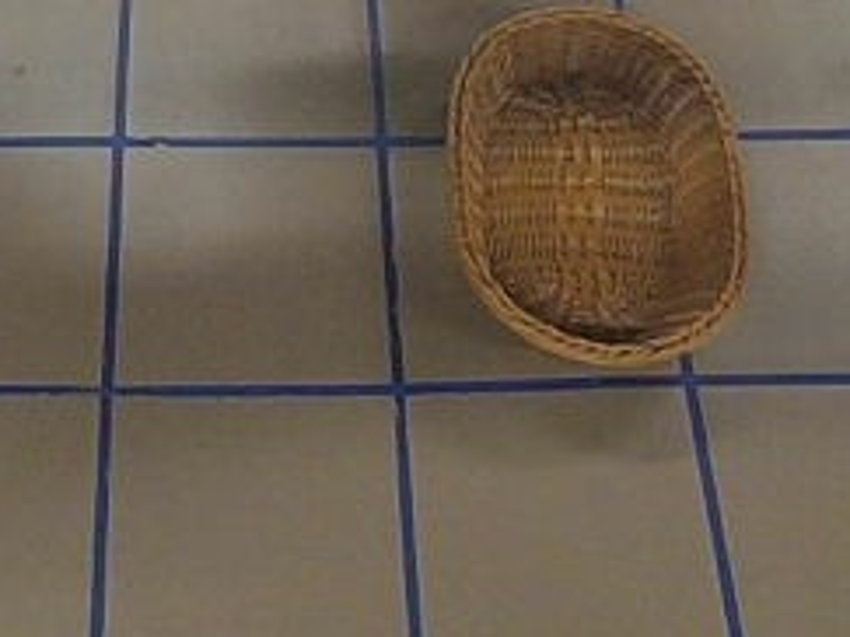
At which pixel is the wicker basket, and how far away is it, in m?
(599, 173), 1.141 m
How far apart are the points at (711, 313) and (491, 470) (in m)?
0.215
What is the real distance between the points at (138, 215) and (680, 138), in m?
0.483
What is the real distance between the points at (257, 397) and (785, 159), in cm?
53.0
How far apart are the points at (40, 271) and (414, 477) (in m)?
0.362
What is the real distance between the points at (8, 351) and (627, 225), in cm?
54.1
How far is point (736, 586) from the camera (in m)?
0.980
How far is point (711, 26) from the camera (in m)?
1.243
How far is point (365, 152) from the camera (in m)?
1.176
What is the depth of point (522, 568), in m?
0.989
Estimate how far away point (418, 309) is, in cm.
109.7
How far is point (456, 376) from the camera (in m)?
1.067
